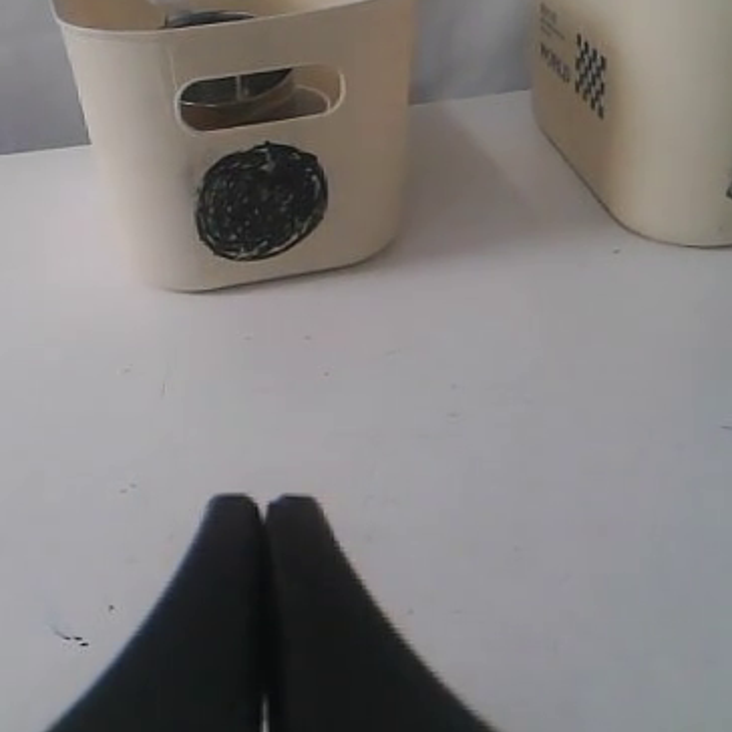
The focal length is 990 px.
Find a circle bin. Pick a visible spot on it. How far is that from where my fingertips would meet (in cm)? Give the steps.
Where the fingertips would meet: pixel (263, 567), depth ≈ 12.0 cm
Circle bin: pixel (242, 196), depth ≈ 48.7 cm
Forward = object depth - fingertip depth = 48.7 - 12.0 = 36.7 cm
Right of the fingertips ≈ -0.5 cm
Down from the fingertips ≈ -8.5 cm
Distance = sqrt(forward^2 + right^2 + down^2) = sqrt(36.7^2 + (-0.5)^2 + (-8.5)^2) = 37.7 cm
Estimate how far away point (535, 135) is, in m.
0.662
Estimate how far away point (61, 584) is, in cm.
35.8
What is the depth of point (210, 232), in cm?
49.7
